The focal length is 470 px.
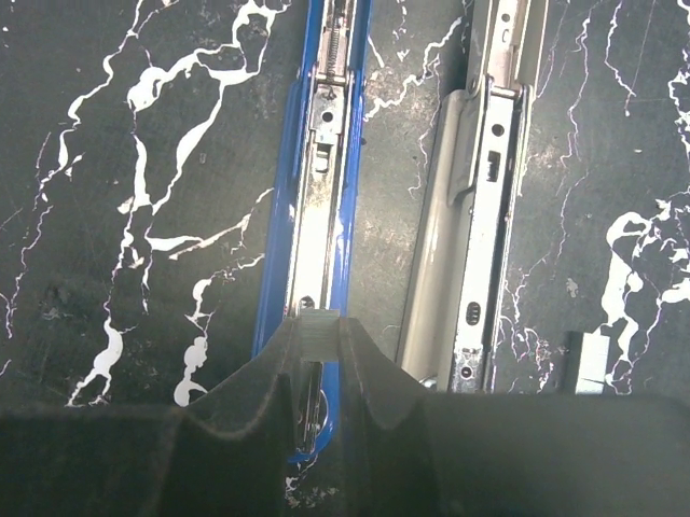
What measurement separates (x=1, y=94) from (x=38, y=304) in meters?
0.09

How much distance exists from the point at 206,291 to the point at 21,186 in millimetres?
85

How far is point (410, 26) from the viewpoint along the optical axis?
0.21m

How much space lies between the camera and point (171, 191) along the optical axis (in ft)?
0.62

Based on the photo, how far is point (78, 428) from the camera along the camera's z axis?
37 mm

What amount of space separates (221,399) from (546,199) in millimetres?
175

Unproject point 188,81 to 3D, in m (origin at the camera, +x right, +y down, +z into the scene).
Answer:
(-0.065, -0.074, 0.192)

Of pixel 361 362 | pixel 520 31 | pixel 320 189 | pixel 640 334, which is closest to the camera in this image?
pixel 361 362

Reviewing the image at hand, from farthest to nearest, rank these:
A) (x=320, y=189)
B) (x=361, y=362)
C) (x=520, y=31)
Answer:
(x=520, y=31)
(x=320, y=189)
(x=361, y=362)

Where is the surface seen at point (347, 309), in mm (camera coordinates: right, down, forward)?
(1, 21, 194)

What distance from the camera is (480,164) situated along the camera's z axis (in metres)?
0.17

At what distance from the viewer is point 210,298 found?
0.19m

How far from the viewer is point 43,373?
7.00 inches

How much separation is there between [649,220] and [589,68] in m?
0.07

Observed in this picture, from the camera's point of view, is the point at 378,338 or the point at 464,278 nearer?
the point at 464,278

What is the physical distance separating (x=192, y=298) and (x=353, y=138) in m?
0.09

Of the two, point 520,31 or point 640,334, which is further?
point 640,334

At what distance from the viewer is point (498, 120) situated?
0.596 ft

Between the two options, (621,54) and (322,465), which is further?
(621,54)

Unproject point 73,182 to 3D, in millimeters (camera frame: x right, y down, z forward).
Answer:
(-109, -31, 184)

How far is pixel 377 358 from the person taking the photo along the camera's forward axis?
0.352 ft

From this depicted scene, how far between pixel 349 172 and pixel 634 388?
15.7 centimetres

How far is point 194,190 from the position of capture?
0.622 feet
